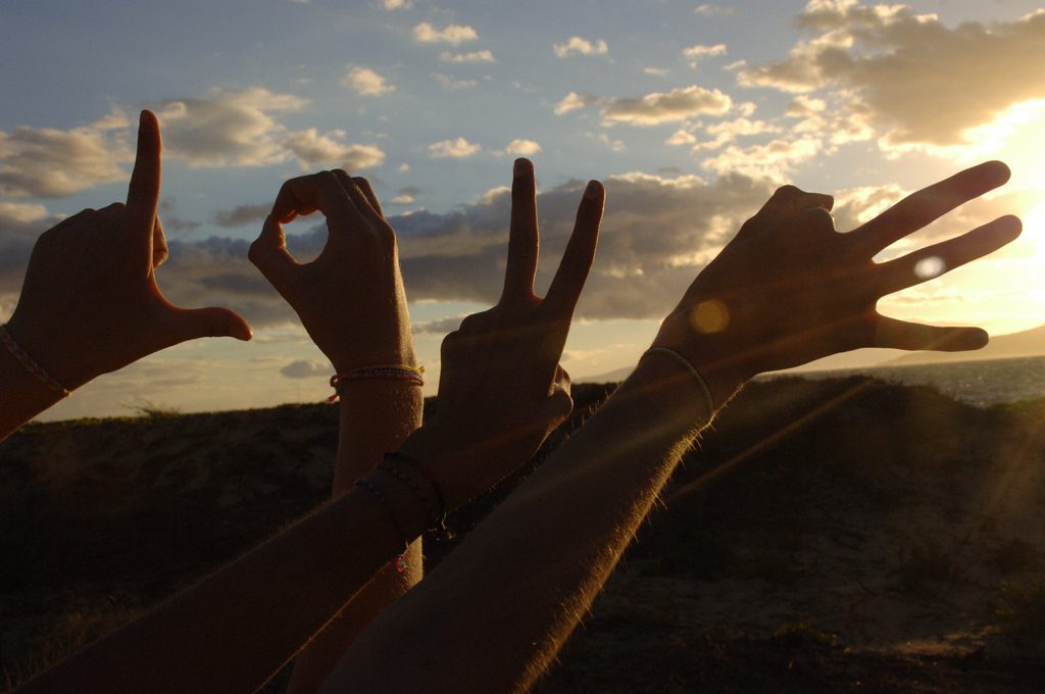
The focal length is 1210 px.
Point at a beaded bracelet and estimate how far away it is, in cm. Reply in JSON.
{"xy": [377, 374], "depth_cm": 86.1}
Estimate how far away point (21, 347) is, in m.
0.767
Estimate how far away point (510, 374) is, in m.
0.720
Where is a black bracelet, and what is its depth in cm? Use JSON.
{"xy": [392, 517], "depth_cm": 69.5}
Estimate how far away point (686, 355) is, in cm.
66.5
